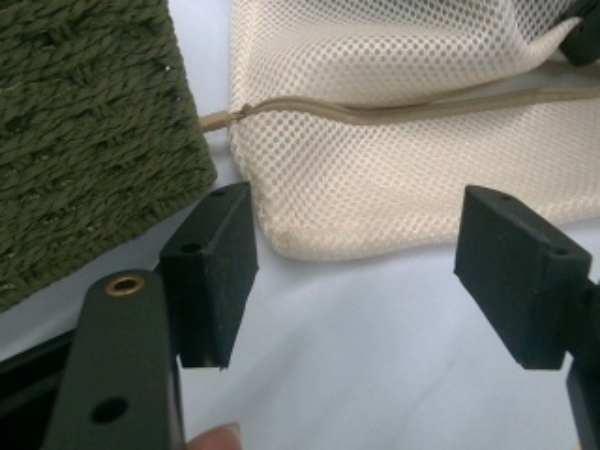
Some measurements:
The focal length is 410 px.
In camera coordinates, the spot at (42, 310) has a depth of 15.5 centimeters.
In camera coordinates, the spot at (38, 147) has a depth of 12.1 centimeters.
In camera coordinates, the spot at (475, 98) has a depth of 20.7 centimeters.
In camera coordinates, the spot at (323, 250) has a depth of 15.9 centimeters.
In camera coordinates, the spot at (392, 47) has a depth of 18.1 centimeters.
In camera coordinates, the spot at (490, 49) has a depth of 18.0 centimeters.
